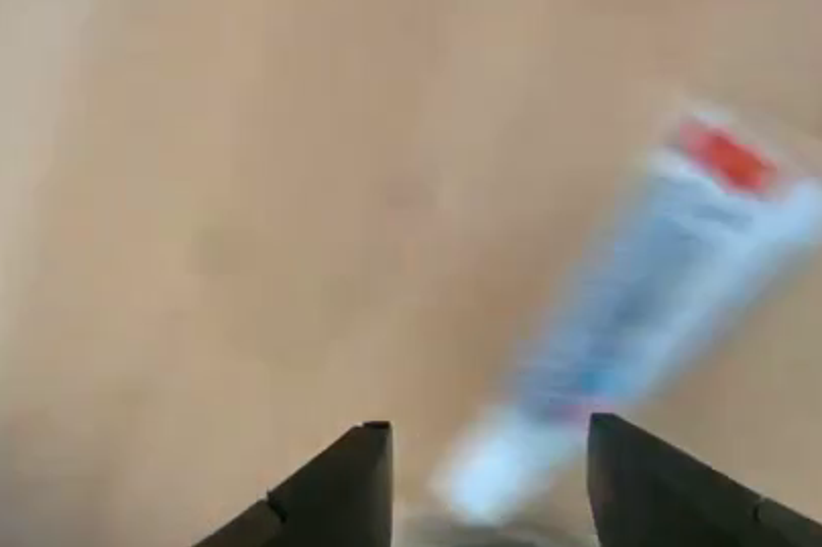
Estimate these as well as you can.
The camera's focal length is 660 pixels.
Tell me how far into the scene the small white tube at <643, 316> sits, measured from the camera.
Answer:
Approximately 157 millimeters.
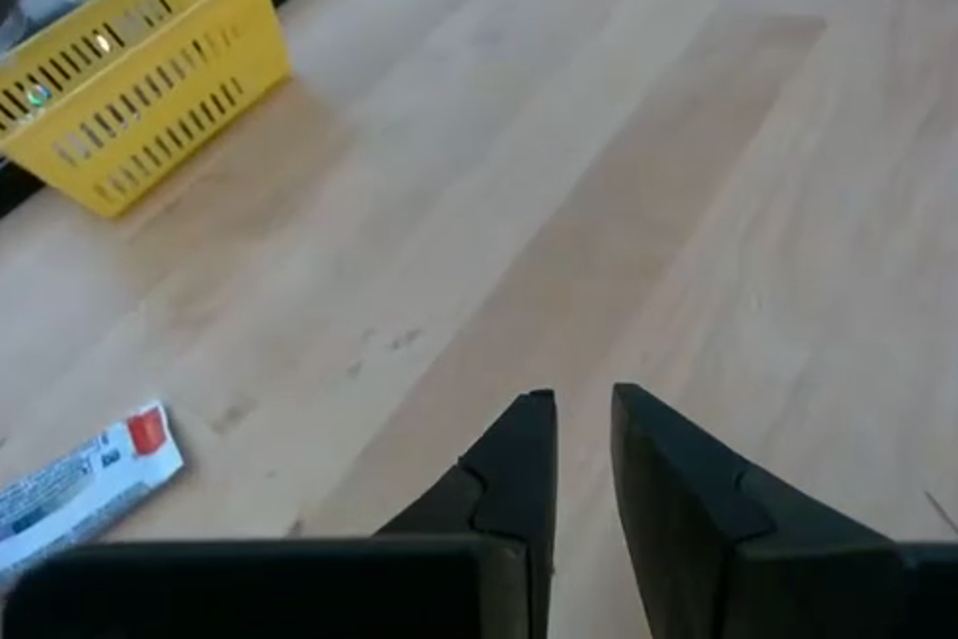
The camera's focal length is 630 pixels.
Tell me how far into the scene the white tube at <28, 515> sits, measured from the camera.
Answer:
Approximately 192 millimeters.
